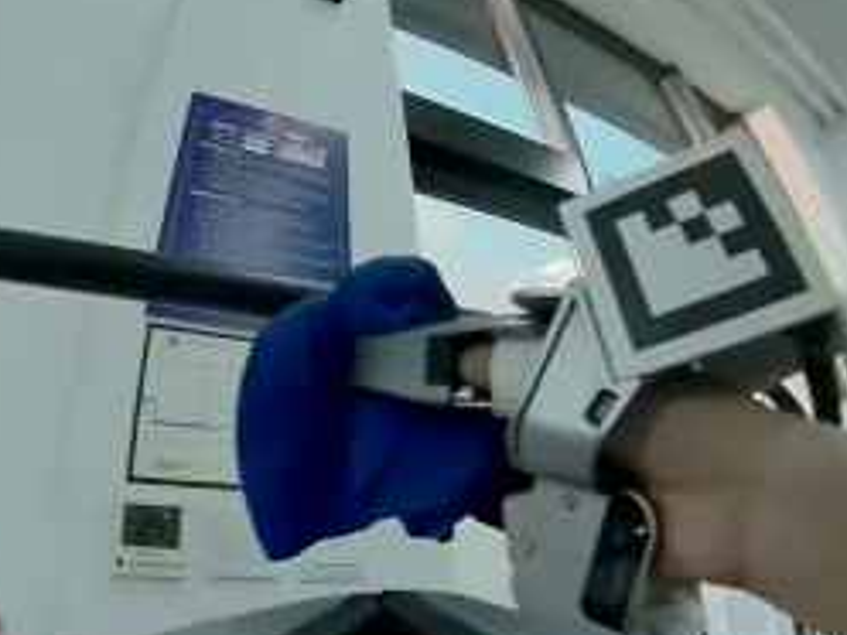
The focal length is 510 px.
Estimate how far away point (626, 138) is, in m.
2.547
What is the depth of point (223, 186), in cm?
77.1
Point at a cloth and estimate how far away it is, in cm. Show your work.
Location: (353, 418)
Endpoints: (316, 294), (392, 521)
Size in pixels = √((392 - 316)² + (521 - 294)²) = 239 px
True size ≈ 10.6 cm
Distance = focal length · true size / size in pixels = 510 · 10.6 / 239 = 22.6 cm
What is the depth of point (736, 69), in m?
3.276
